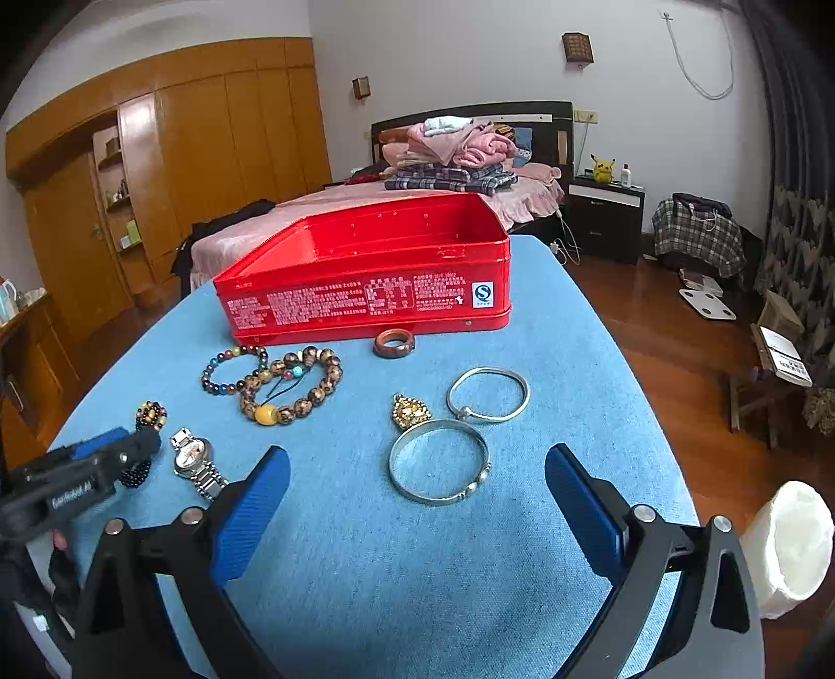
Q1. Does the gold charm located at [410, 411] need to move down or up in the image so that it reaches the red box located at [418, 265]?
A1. Up

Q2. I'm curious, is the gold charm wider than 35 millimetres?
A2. No

